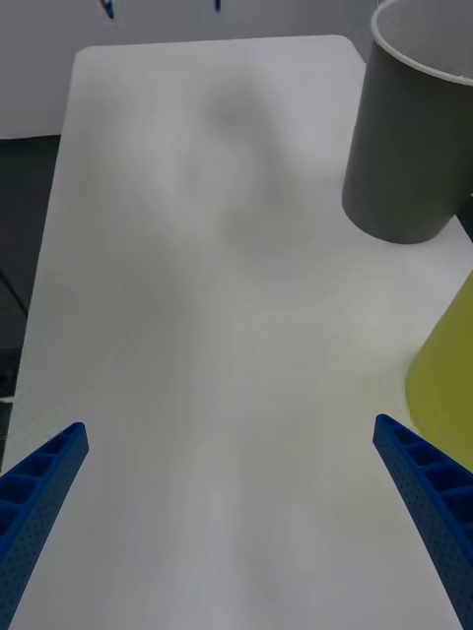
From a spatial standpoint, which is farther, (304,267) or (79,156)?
(79,156)

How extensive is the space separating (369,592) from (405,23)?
602 millimetres

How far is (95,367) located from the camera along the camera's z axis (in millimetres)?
428

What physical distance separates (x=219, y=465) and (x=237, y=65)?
79.3 cm

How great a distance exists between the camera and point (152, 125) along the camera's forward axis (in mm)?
677

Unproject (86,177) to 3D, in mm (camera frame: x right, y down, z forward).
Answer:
(-225, -216, 594)

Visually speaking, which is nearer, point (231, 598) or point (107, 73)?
point (231, 598)

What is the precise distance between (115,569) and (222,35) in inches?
72.77

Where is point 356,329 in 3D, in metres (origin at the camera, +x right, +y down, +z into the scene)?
(0.149, 0.014, 0.467)

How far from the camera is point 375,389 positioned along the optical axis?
1.397 feet

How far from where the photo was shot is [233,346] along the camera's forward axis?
1.478 ft

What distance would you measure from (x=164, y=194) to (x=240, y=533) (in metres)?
0.461

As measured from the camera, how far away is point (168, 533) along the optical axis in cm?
34.7

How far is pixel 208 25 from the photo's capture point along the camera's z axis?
152.5 centimetres

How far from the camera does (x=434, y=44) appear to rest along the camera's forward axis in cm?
47.9

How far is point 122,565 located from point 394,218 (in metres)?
0.491

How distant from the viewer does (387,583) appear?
331 millimetres

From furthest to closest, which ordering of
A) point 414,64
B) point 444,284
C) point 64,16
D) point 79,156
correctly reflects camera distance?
point 64,16, point 79,156, point 444,284, point 414,64

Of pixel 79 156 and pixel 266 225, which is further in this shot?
pixel 79 156

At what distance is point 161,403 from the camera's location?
41.1 centimetres

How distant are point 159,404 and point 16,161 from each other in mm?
1889

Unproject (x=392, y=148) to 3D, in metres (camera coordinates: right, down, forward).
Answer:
(0.179, -0.190, 0.430)

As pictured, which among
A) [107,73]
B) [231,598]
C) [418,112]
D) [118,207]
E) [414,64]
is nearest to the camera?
[231,598]
